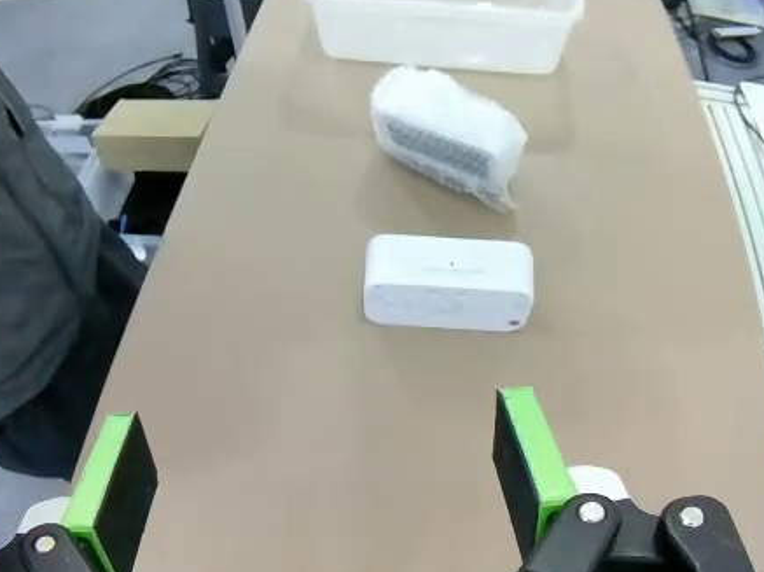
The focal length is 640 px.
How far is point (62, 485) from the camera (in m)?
1.367
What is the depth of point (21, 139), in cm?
56.6
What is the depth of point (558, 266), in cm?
56.2
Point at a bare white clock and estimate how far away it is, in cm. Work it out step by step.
Position in the image: (448, 284)
Opposite edges: (363, 278), (533, 288)
Size in the image = √((533 − 363)² + (288 − 278)²) = 170 px
True size ≈ 13.3 cm
Depth = focal length × true size / size in the image = 640 × 13.3 / 170 = 50.1 cm
